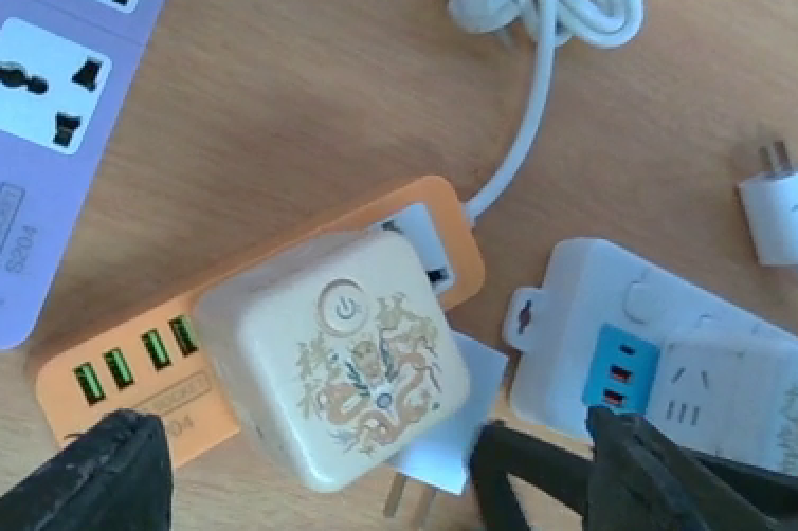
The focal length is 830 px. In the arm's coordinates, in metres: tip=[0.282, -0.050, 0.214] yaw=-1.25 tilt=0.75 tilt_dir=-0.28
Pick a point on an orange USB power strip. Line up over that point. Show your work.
Orange USB power strip: at (144, 362)
Spot straight below the gripper: (108, 347)
Offset right in the image ~ 0.011 m
Offset up in the image ~ -0.005 m
Image right, in the arm's axes = (cos(yaw), sin(yaw)) = (cos(-1.25), sin(-1.25)) = (0.315, -0.949)
Image up, in the arm's axes = (-sin(yaw), cos(yaw)) = (0.949, 0.315)
Move = offset right * image right + offset up * image up = 0.011 * (0.315, -0.949) + (-0.005) * (0.949, 0.315) = (-0.001, -0.012) m
Goal = tip + move = (0.282, -0.050) + (-0.001, -0.012) = (0.281, -0.062) m
Length of the move = sqrt((-0.001)**2 + (-0.012)**2) = 0.012 m
Lined up to begin with (within 0.02 m)? 0.012 < 0.02, so yes
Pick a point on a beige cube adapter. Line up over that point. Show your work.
Beige cube adapter: at (331, 350)
Spot straight below the gripper: (108, 347)
Offset right in the image ~ 0.046 m
Offset up in the image ~ 0.003 m
Image right, in the arm's axes = (cos(yaw), sin(yaw)) = (cos(-1.25), sin(-1.25)) = (0.315, -0.949)
Image up, in the arm's axes = (-sin(yaw), cos(yaw)) = (0.949, 0.315)
Move = offset right * image right + offset up * image up = 0.046 * (0.315, -0.949) + 0.003 * (0.949, 0.315) = (0.017, -0.043) m
Goal = tip + move = (0.282, -0.050) + (0.017, -0.043) = (0.299, -0.093) m
Length of the move = sqrt(0.017**2 + (-0.043)**2) = 0.046 m
Lined up to begin with (within 0.02 m)? 0.046 >= 0.02, so no
